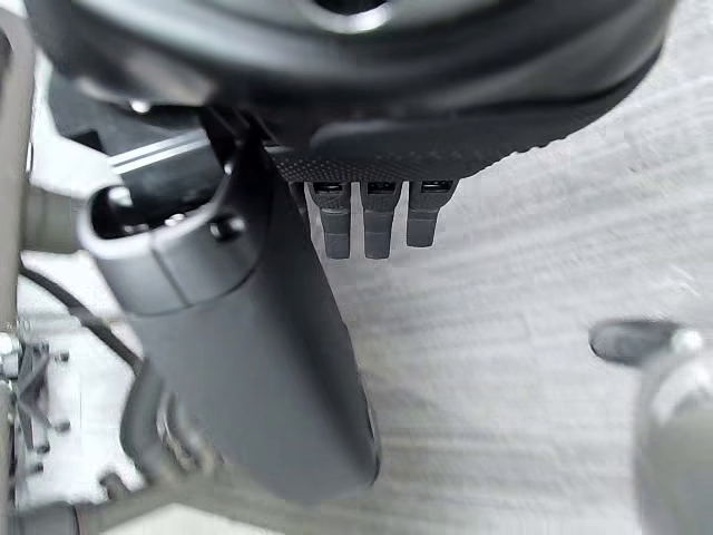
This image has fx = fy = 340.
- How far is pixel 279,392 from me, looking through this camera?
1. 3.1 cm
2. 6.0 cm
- 2
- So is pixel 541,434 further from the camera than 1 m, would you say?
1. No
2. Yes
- 1
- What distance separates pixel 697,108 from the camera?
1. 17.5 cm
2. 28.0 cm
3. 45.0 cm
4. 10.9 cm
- 3
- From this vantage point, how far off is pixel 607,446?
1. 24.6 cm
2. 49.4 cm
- 2
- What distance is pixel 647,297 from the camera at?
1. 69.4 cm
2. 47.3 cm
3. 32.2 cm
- 2
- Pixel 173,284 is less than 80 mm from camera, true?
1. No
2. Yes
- 2
